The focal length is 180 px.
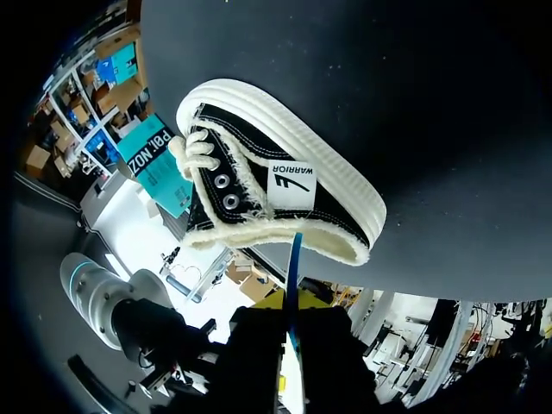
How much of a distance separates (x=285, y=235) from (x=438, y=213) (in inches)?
5.71

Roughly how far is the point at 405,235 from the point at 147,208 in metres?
3.432

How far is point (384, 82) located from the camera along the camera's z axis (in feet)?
0.231

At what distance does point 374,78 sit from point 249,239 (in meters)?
0.174

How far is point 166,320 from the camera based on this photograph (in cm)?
12.9

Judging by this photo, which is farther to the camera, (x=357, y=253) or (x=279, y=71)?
(x=357, y=253)

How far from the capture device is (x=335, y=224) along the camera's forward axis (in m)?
0.131

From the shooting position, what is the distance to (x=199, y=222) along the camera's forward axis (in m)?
0.119

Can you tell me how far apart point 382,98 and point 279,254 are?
0.520m

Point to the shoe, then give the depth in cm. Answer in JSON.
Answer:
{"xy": [285, 172], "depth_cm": 12.3}

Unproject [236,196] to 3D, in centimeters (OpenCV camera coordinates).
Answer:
(-3.5, -1.7, 12.1)

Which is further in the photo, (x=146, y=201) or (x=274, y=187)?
(x=146, y=201)

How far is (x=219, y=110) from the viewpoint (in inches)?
5.00

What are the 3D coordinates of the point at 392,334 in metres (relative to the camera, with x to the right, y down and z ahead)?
(2.243, 2.439, 2.829)

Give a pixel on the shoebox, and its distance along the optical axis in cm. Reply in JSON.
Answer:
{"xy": [155, 159], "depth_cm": 33.9}

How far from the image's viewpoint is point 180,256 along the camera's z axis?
1916 mm

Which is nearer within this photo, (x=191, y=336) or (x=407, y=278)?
(x=191, y=336)

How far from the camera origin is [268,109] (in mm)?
127

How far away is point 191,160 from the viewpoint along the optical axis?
0.124m

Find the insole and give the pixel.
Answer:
(294, 260)
